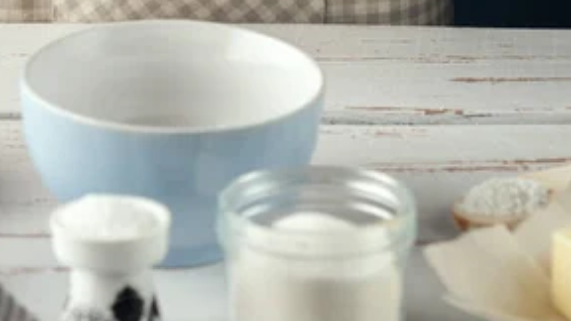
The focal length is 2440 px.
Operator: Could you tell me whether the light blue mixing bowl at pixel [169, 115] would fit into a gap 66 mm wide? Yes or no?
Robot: no
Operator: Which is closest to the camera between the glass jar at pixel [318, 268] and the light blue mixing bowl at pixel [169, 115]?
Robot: the glass jar
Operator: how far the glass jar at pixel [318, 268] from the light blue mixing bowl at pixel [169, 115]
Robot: 216 mm
